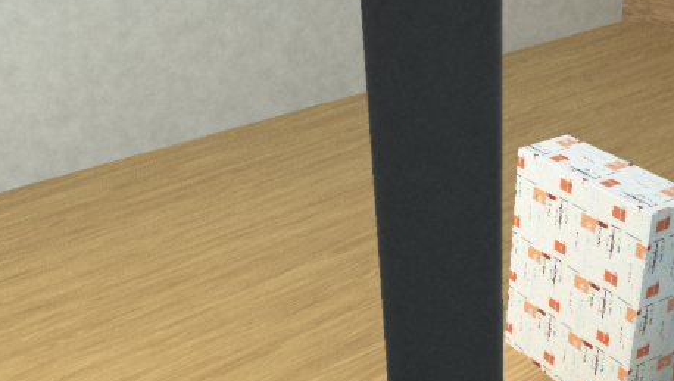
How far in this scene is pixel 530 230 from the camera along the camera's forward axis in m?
0.829

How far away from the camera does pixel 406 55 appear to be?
1.159 ft

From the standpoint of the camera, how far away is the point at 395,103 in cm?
36.6

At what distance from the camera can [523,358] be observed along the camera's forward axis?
2.905ft

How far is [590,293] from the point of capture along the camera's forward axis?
2.546ft

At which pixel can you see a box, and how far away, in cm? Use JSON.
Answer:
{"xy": [601, 274], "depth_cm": 75.8}
